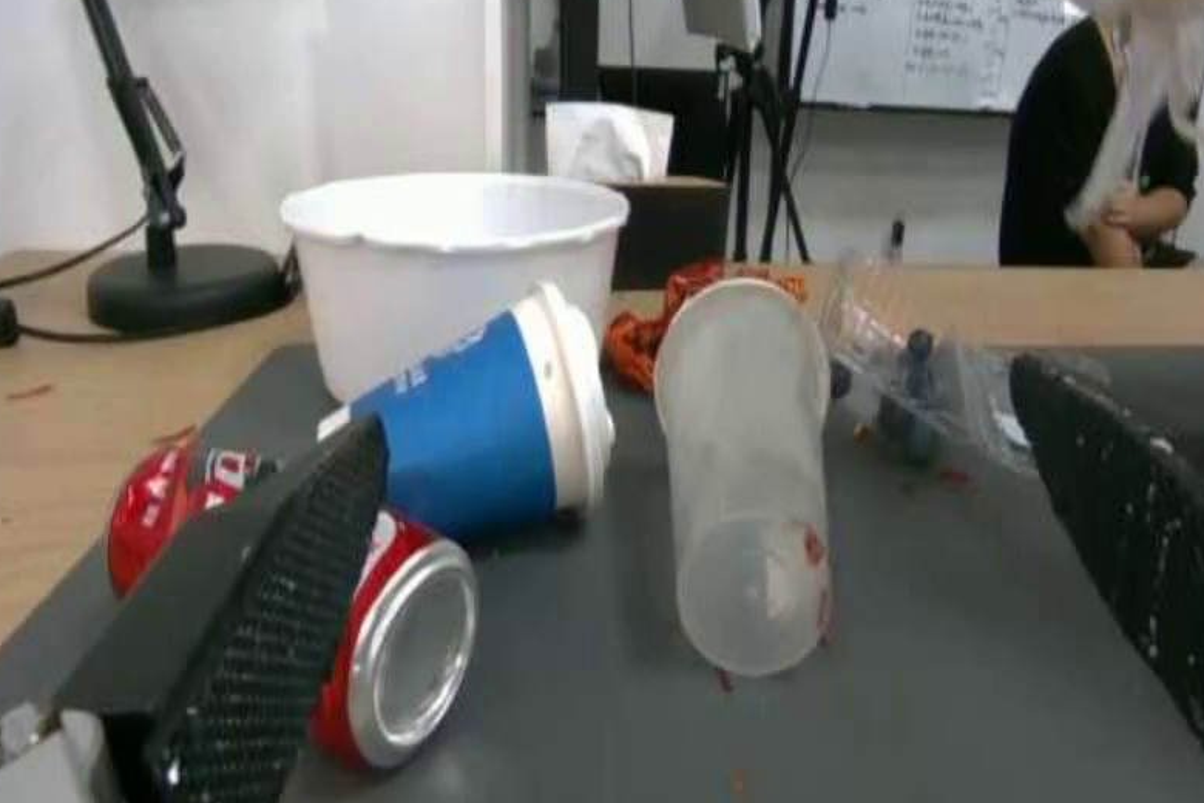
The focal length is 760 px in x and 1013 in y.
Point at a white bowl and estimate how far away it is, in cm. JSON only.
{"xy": [412, 257], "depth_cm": 40.8}
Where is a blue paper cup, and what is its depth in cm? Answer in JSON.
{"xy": [500, 431], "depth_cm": 32.6}
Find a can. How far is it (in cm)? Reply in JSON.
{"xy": [397, 674], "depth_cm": 23.8}
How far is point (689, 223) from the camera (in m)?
0.72
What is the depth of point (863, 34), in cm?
255.4
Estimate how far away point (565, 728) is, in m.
0.26
